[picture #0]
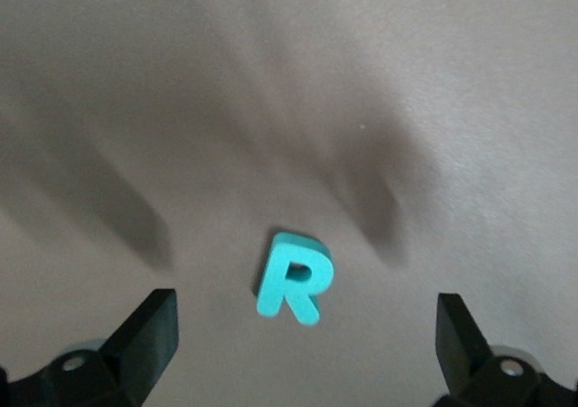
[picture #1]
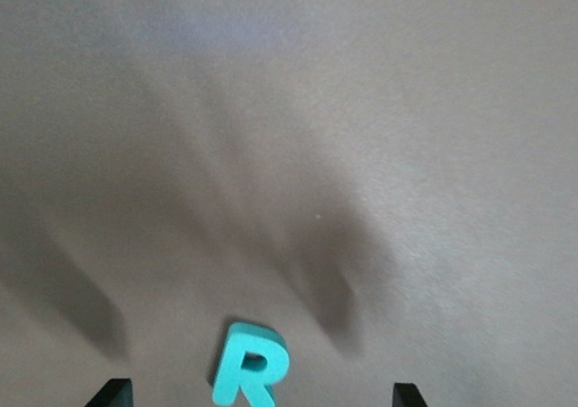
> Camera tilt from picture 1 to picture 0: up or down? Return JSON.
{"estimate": "down"}
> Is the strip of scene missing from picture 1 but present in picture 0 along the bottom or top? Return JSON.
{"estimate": "bottom"}
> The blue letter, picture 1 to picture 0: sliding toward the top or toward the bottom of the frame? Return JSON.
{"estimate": "toward the top"}
